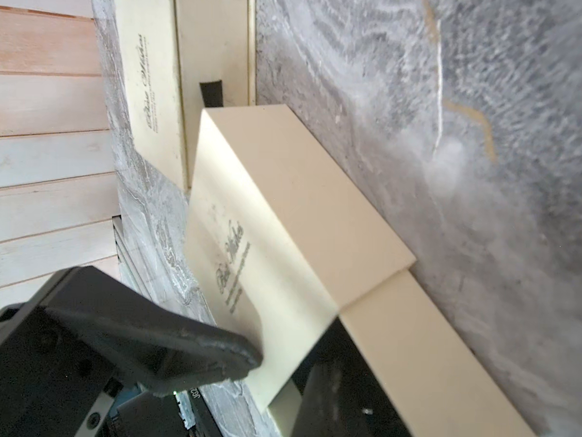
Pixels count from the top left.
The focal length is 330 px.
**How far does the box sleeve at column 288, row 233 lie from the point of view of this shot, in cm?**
9.1 centimetres

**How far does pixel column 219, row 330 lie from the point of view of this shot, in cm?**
12.4 centimetres

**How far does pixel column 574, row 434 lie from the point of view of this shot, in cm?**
7.3 centimetres

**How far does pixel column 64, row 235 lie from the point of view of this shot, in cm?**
55.4 centimetres

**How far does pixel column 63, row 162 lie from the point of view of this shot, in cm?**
50.0 centimetres

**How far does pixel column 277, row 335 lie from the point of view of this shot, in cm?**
10.8 centimetres

